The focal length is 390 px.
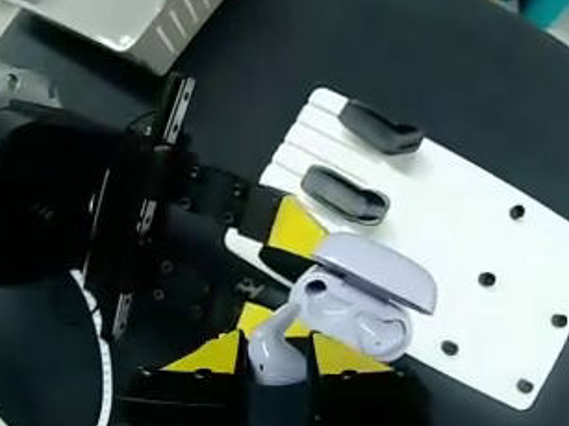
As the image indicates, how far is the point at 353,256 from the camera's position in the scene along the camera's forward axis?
0.417ft

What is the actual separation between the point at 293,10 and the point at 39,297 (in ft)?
1.32

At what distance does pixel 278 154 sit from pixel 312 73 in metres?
0.09

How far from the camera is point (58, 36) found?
415mm

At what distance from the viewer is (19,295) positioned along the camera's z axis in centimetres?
35.7

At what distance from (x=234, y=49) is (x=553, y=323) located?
0.39 m

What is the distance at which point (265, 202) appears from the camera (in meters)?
0.15

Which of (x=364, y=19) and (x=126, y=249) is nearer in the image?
(x=126, y=249)

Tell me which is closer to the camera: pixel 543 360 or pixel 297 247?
pixel 297 247

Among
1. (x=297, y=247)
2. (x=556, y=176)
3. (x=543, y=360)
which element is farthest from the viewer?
(x=556, y=176)

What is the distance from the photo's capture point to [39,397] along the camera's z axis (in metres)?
0.33

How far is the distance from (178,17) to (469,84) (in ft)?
0.92

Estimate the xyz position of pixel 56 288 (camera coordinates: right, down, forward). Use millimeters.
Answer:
(-233, 81, 349)

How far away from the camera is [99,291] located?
6.90 inches

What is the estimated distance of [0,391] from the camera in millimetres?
343

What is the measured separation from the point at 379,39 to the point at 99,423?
0.46 m

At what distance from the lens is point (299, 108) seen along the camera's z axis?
0.34 metres

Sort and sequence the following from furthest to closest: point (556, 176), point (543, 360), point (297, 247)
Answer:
1. point (556, 176)
2. point (543, 360)
3. point (297, 247)

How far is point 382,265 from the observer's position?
12.5 centimetres

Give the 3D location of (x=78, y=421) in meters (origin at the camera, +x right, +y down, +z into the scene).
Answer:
(-0.209, 0.219, 0.321)

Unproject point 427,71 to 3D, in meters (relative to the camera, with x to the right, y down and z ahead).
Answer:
(0.130, -0.127, 0.322)

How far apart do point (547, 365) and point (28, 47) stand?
699mm

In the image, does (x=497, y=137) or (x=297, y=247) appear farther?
(x=497, y=137)
